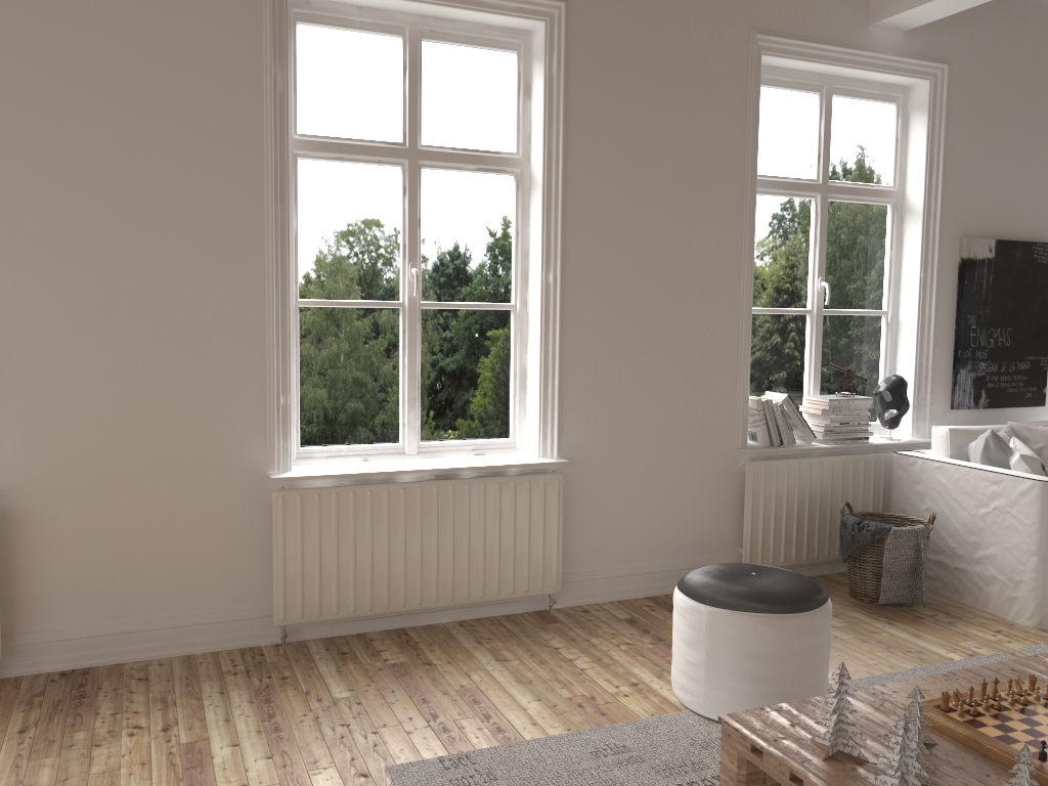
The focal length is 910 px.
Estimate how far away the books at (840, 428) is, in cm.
465.7
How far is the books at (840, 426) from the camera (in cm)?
464.2
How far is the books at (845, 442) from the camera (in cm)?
465.0
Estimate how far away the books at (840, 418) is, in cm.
464.7
